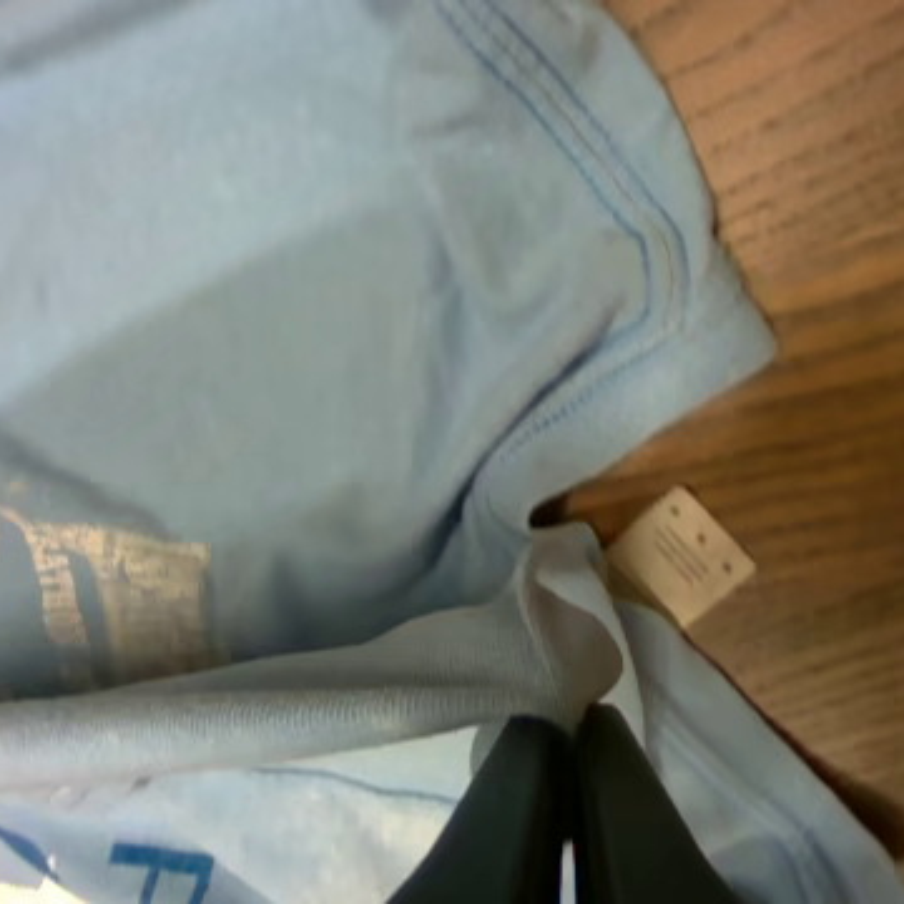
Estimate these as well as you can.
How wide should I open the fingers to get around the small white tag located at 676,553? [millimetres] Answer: 27 millimetres
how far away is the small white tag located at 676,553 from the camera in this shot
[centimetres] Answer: 19.0 centimetres
